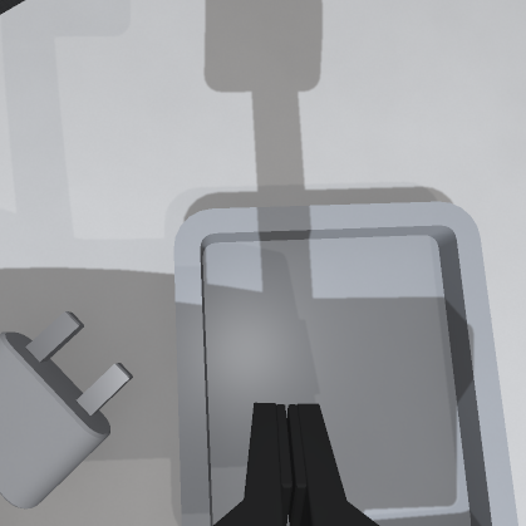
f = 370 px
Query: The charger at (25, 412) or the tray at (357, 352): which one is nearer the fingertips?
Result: Should be the tray.
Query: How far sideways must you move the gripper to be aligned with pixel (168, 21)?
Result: Probably 40 mm to the left.
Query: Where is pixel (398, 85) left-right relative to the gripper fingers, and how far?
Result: Approximately 45 mm to the right.
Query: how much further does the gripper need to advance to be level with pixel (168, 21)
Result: Pixel (168, 21): 104 mm.
